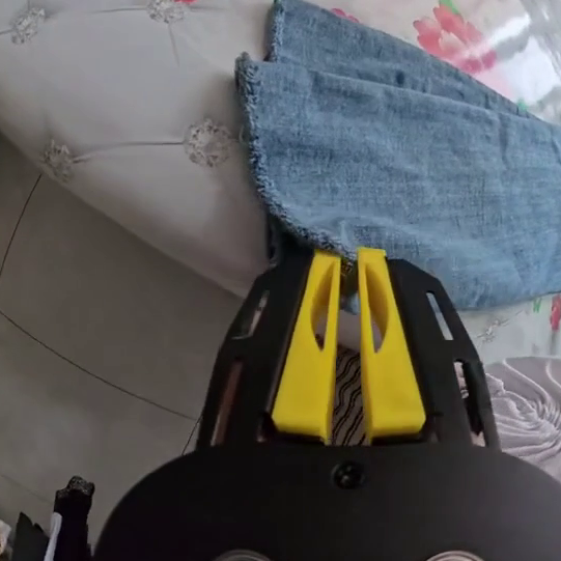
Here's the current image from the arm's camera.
Q: Camera distance of pixel column 419, row 206?
A: 0.270 meters
Q: Distance of pixel column 538, row 300 from camera < 0.9 meters? Reply YES or NO.
A: YES
Q: Determine the distance from pixel column 489, row 207 to pixel column 102, row 172.
A: 0.414 meters
